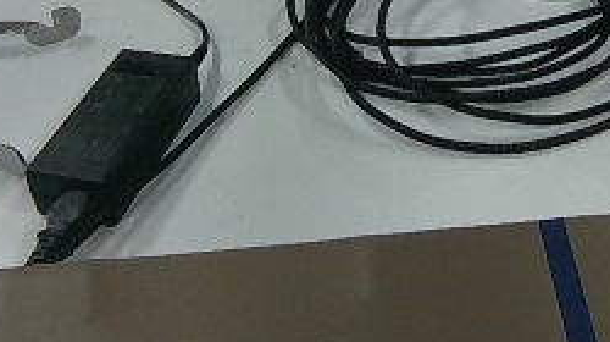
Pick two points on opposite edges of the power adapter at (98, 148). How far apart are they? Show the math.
Physical span ~ 5.5 cm
Edge pixels: (63, 120), (144, 184)
Span in the image = sqrt((144 - 63)**2 + (184 - 120)**2) = 103 px
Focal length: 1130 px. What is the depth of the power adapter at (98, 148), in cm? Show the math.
Distance from the camera = focal length * physical span / span in the image = 1130 * 5.5 / 103 = 60.3 cm
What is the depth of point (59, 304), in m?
0.417
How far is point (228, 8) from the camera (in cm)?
71.9
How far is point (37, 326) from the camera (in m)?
0.409
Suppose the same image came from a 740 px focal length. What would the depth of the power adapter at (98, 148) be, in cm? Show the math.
Distance from the camera = focal length * physical span / span in the image = 740 * 5.5 / 103 = 39.5 cm
